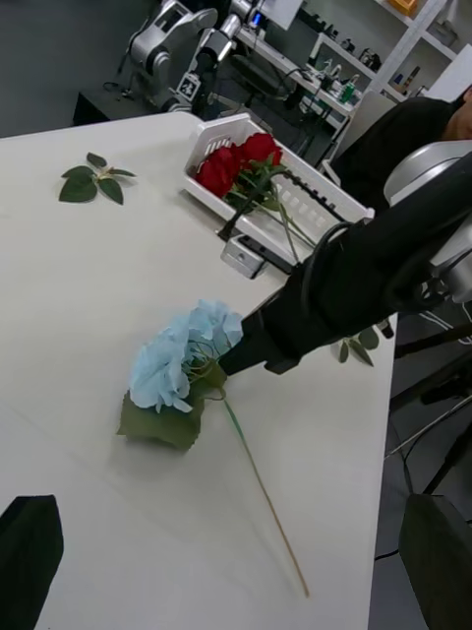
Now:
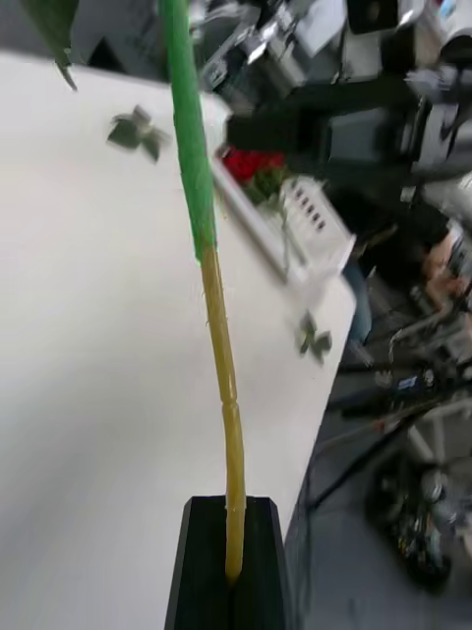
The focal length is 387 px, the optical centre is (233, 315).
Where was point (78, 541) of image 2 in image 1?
out of view
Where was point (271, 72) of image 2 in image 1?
[252, 67]
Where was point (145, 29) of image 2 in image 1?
[120, 72]
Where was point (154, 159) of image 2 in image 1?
[120, 201]
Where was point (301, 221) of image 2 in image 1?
[307, 210]
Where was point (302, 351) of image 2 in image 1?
[342, 359]
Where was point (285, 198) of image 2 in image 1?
[283, 192]
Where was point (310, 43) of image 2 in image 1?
[279, 22]
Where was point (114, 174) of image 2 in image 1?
[71, 236]
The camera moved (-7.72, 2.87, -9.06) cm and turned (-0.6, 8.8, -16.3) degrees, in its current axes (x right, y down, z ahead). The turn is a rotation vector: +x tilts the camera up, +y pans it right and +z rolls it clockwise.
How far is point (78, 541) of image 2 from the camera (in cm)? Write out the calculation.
In image 1: out of view, so can't triangulate
Estimated depth ≈ 30.9 cm
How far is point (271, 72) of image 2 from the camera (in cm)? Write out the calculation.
In image 1: (252, 67)
Lens distortion: small
Corrected for the turn = (252, 67) rotated by (0.6, -8.8, 16.3) degrees = (263, 71)
Shift in x = 263 - 271 = -8 px, too small to triangulate
Estimated depth ≈ 329.7 cm
